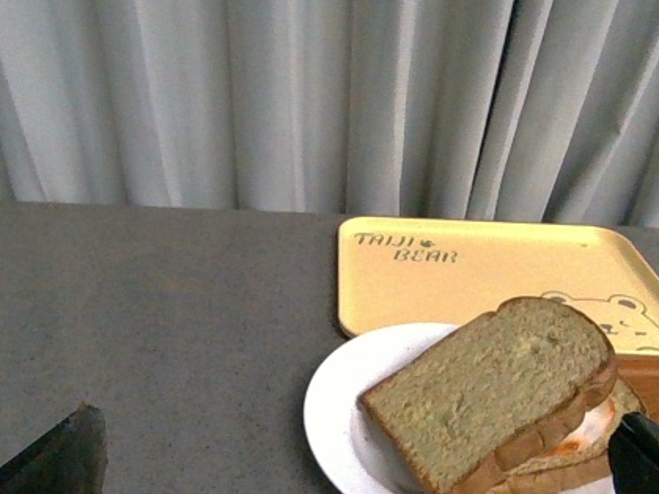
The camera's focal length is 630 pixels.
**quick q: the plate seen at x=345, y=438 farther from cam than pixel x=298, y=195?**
No.

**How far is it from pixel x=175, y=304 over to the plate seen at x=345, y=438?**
24.0 cm.

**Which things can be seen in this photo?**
Slices of bread with a filling, a white plate, a yellow tray, a dark tabletop, gray curtains and two black gripper tips are in view.

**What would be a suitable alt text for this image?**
A sandwich on a white plate in front of a yellow bear-themed tray, seen from a robot gripper's camera.

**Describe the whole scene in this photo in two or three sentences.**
A sandwich made with slices of brown bread sits on a white plate on a dark gray surface, with a yellow tray decorated with a cartoon bear behind it. Light gray curtains hang across the background. Dark gripper fingers show at the bottom left and right edges.

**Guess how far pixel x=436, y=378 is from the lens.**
40.6 cm.

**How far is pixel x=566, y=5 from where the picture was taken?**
62.1 cm.

